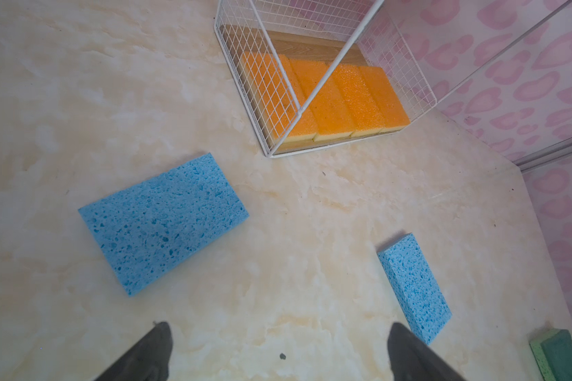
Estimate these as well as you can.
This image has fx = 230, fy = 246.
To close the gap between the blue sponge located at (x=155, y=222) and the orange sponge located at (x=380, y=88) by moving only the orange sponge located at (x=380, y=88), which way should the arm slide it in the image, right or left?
Left.
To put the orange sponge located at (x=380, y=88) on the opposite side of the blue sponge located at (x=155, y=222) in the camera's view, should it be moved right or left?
Left.
